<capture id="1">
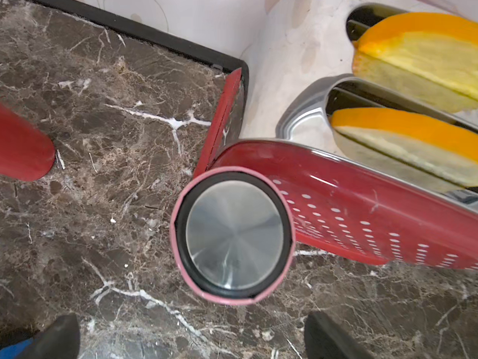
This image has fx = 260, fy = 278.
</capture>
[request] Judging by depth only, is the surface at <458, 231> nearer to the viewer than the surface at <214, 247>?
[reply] no
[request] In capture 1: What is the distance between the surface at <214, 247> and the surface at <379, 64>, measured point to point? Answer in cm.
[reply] ~16.7 cm
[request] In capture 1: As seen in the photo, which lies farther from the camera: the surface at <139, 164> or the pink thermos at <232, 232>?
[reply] the surface at <139, 164>
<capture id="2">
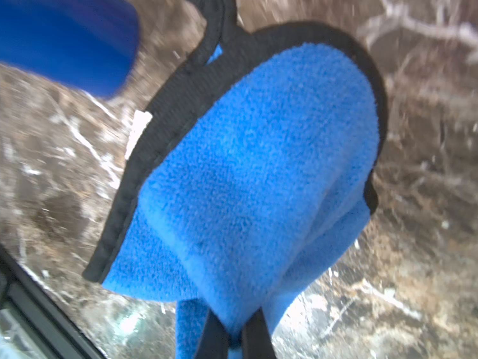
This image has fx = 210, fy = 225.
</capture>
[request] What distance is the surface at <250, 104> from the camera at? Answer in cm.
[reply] ~6.6 cm
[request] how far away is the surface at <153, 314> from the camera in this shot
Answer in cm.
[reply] ~21.8 cm
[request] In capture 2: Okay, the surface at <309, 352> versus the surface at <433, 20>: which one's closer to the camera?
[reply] the surface at <433, 20>
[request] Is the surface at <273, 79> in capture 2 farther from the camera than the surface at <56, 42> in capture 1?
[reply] no
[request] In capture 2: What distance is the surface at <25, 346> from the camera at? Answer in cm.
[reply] ~26.6 cm
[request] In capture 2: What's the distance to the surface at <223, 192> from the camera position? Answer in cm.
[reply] ~6.9 cm
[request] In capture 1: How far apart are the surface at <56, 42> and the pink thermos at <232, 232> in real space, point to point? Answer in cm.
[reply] ~38.2 cm
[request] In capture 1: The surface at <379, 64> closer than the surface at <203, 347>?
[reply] yes
